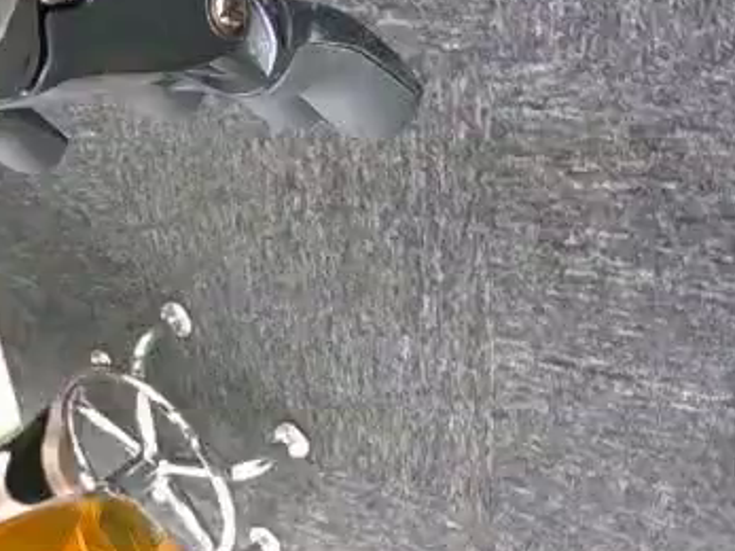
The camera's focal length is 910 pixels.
What is the distance between the camera and the surface at (361, 3)? Give it in cm.
=> 87.9 cm
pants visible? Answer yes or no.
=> no
Report the depth value at the carpet @ (532, 259). Give it in cm.
=> 89.6 cm
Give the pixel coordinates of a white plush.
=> This image doesn't seem to have a white plush in it.
